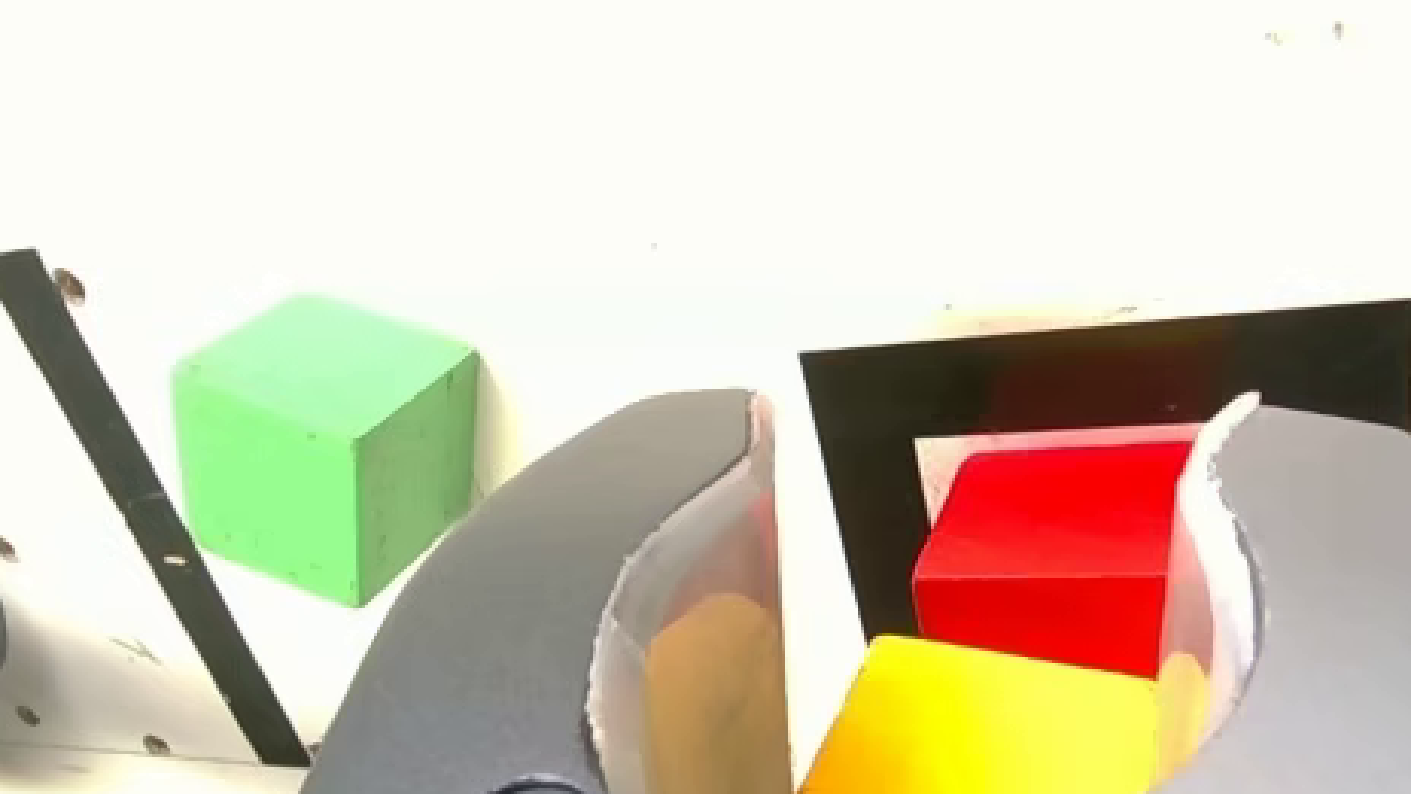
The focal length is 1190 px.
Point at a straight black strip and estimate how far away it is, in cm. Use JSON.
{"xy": [16, 275], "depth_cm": 26.5}
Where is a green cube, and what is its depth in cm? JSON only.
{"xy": [329, 412], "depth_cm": 20.7}
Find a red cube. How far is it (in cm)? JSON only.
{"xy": [1044, 564], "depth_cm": 17.3}
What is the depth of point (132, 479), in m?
0.29
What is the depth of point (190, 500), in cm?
22.4
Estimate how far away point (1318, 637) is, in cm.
7.3
